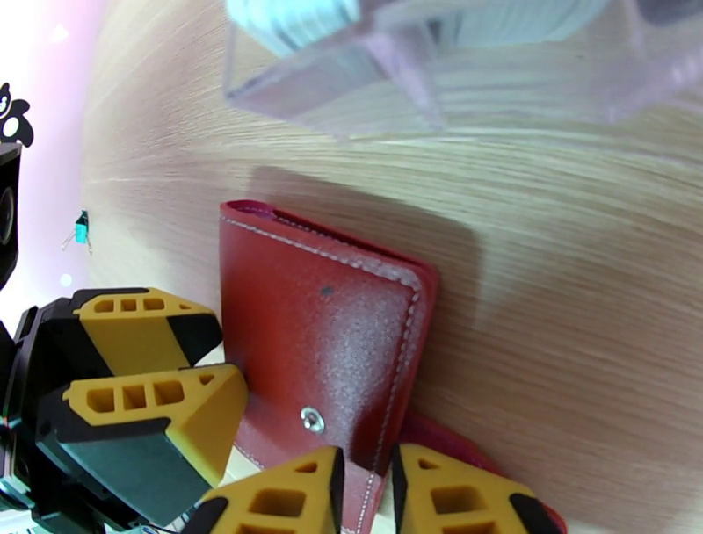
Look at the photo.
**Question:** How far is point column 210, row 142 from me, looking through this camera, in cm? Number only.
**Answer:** 13.6

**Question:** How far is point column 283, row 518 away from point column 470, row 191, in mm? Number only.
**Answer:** 76

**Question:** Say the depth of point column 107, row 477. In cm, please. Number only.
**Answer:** 7.5

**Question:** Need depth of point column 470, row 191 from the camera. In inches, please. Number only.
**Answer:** 2.9

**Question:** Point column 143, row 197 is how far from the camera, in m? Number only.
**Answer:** 0.202

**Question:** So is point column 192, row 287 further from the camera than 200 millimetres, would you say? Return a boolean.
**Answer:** false

